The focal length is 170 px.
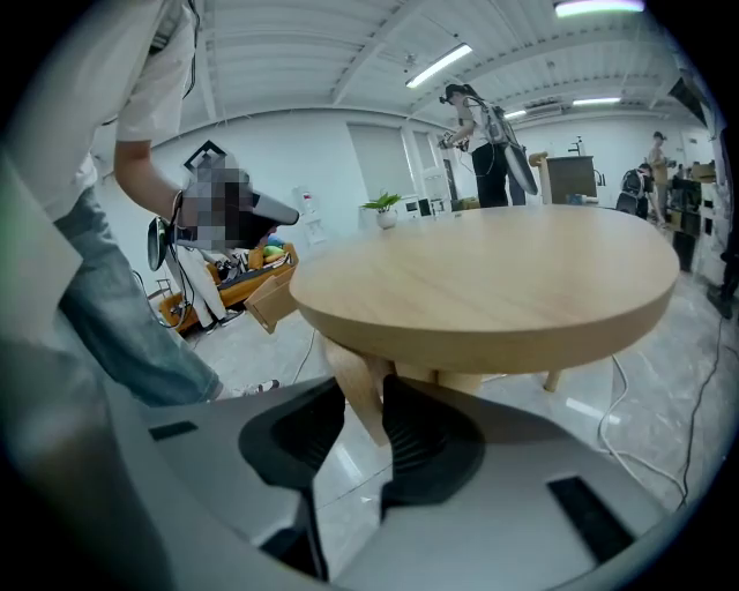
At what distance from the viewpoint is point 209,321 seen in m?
1.418

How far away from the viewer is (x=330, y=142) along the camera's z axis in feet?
7.813

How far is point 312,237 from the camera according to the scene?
2368 millimetres

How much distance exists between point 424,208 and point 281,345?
10.798 feet

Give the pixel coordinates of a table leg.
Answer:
[350,358]

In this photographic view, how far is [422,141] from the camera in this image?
3.598m

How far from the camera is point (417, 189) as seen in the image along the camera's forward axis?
376.2 cm

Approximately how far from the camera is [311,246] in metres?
2.396

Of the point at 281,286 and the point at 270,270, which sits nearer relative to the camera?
the point at 281,286

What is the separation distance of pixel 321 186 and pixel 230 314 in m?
2.233

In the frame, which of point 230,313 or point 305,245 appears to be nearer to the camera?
point 230,313

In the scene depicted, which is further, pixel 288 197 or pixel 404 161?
pixel 404 161

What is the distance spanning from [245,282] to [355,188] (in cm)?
228.3

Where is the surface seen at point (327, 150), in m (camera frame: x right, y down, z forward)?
(-0.660, -2.320, 2.389)

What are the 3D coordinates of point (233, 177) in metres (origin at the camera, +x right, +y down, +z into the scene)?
(-0.197, -0.167, 0.191)

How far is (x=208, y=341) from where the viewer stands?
4.027 feet

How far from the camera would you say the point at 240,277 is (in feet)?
5.729

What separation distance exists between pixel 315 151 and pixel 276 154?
62.5 cm
